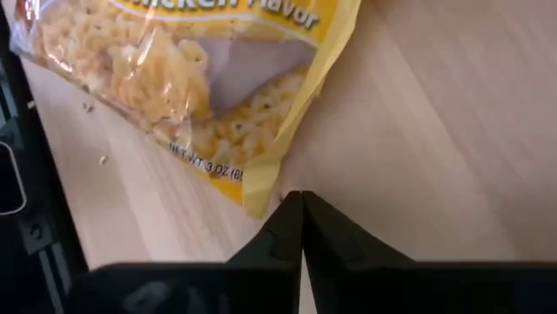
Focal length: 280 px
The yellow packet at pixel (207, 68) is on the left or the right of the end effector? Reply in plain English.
For alignment with the yellow packet at pixel (207, 68), the direction of travel is left.
